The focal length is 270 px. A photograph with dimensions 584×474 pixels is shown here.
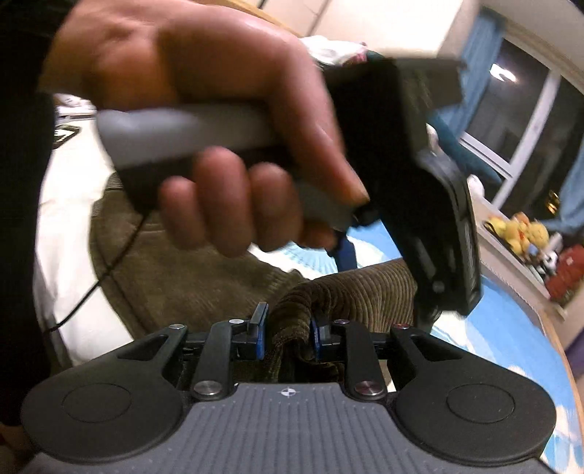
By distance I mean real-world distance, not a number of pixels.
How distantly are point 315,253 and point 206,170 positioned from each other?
522 millimetres

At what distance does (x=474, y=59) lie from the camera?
1.442m

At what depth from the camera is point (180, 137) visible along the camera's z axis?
0.312 feet

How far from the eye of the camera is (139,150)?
0.293 feet

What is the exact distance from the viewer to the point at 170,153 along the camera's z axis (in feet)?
0.314

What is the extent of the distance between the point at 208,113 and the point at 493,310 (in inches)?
43.01

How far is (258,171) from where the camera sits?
10.7cm

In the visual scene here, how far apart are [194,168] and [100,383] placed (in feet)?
0.272

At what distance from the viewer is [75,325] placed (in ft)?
0.827

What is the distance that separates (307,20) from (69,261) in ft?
7.818

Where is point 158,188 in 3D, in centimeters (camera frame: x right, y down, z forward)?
(-5.4, -2.2, 9.9)

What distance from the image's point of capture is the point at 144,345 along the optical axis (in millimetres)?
75

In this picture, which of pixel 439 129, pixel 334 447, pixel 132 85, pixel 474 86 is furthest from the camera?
pixel 474 86

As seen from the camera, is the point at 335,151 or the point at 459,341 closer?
the point at 335,151

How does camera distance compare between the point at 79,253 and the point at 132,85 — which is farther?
the point at 79,253

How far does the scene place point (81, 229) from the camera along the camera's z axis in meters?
0.368

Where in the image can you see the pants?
(350,292)

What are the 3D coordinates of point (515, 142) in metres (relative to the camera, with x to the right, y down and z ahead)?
(1.893, -0.861, 1.600)
